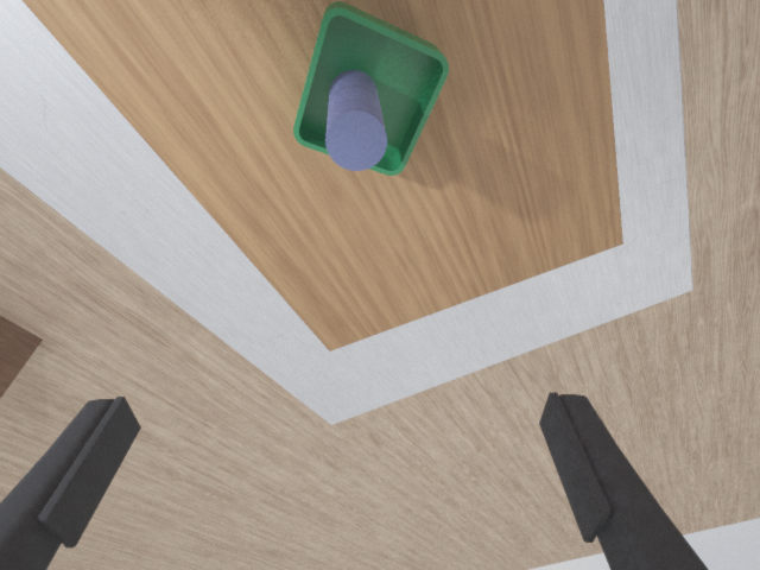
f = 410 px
Would the gripper still be short of the cylinder after advancing 32 centimetres in the direction it points? Write 1 for yes and 0 for no.
0
left or right of the jaws: the tray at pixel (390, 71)
right
What's the fingertip-to-target distance if the target is the spot at pixel (606, 245)? Use cm. A rough figure will do. Write numbers in words.
forty-three centimetres
